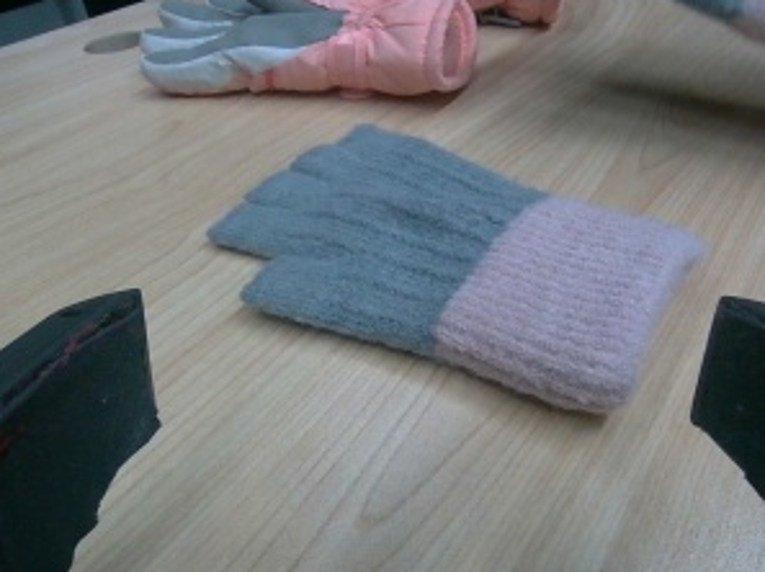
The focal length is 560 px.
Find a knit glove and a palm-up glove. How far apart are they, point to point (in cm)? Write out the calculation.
Knit glove: pixel (513, 282), depth ≈ 16.3 cm
Palm-up glove: pixel (356, 37), depth ≈ 28.4 cm
Gap across the image ≈ 13.6 cm
Depth gap = 28.4 - 16.3 = 12.1 cm
Total distance = sqrt(gap across the image^2 + depth gap^2) = sqrt(13.6^2 + 12.1^2) = 18.2 cm
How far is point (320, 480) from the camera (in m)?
0.138
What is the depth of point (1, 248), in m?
0.227
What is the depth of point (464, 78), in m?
0.299
